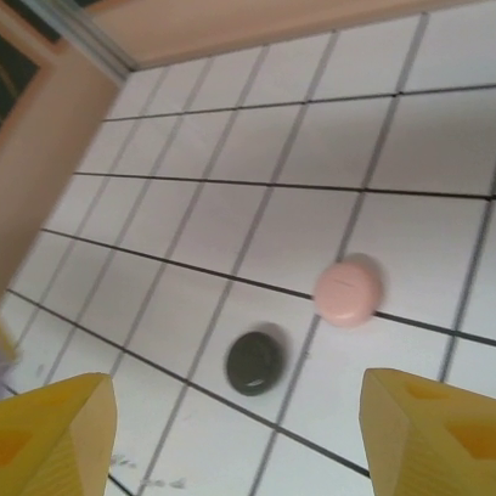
Question: If the pink puck near (347, 292) and the black puck near (255, 356) traded places in a tray, with the black puck near (255, 356) moving to where the pink puck near (347, 292) is, which way in the image would the black puck near (255, 356) move, right or left? Return JSON.
Answer: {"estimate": "right"}

Question: A person faces the camera. To push the black puck near (255, 356) toward the pink puck near (347, 292), which way should they slide it, their right or left? Return JSON.
Answer: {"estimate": "left"}

